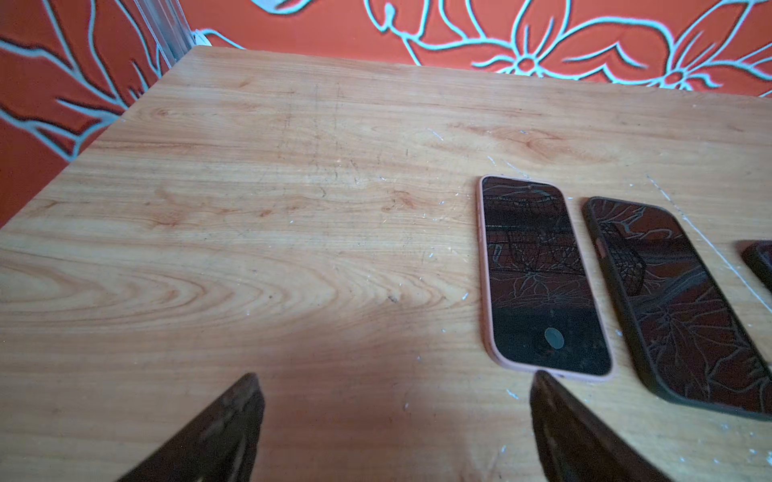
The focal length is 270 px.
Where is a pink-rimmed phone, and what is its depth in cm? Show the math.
Pixel: (543, 275)
Opposite edges: (480, 281), (585, 275)
Size in pixels = sqrt((585 - 480)^2 + (281 - 275)^2) = 105 px
Actual size: about 7.5 cm
Distance = focal length * actual size / size in pixels = 270 * 7.5 / 105 = 19.3 cm
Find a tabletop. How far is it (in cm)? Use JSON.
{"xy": [250, 209], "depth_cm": 21.9}
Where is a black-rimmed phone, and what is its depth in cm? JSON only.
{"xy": [668, 300], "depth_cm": 18.3}
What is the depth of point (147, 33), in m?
0.356
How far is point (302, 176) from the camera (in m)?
0.244
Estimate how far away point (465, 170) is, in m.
0.263
